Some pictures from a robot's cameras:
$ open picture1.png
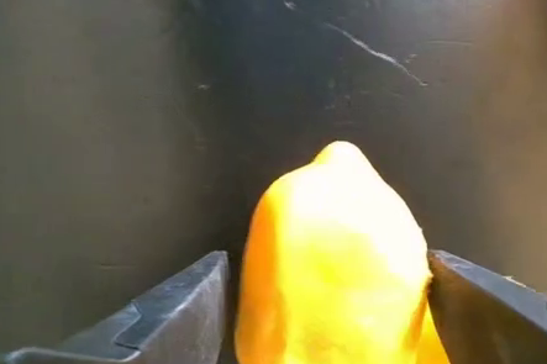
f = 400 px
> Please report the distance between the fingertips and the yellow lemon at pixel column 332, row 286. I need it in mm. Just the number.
17
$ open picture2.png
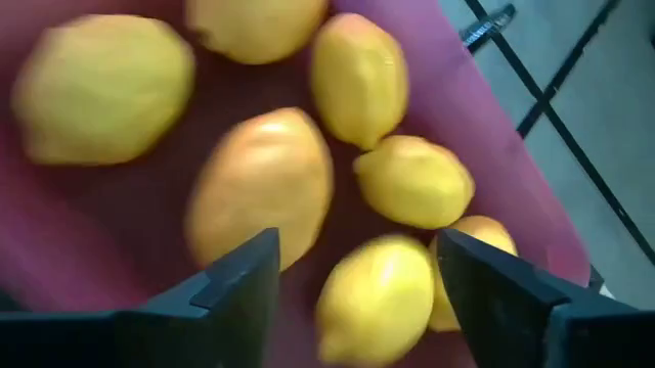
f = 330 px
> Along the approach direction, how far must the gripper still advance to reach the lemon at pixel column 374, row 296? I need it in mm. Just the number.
26
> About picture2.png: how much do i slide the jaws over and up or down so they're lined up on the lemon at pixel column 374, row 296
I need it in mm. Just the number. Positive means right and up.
+8, -44
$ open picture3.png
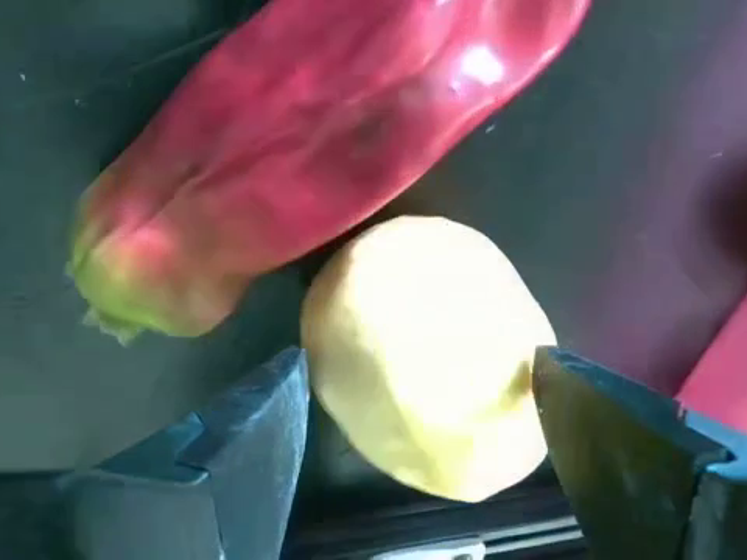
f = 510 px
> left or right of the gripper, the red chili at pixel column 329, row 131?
left
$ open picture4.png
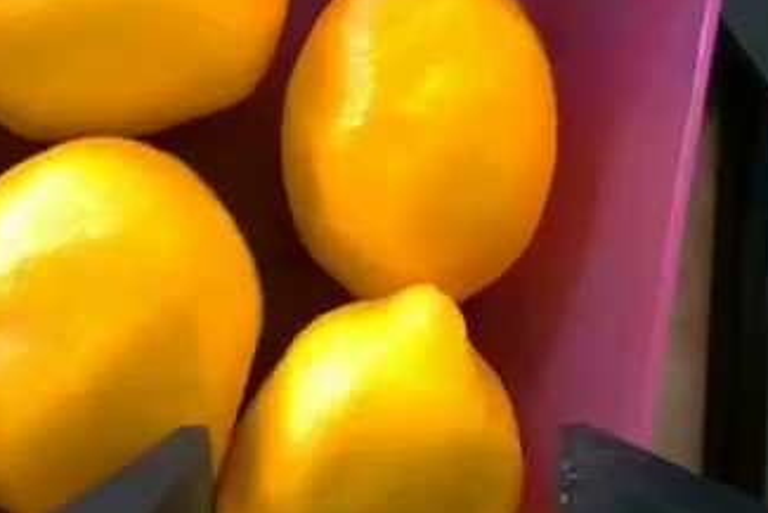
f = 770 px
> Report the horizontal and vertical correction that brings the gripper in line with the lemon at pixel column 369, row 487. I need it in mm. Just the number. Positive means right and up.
-4, -6
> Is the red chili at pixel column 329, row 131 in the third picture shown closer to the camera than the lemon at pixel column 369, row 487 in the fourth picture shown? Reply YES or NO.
YES
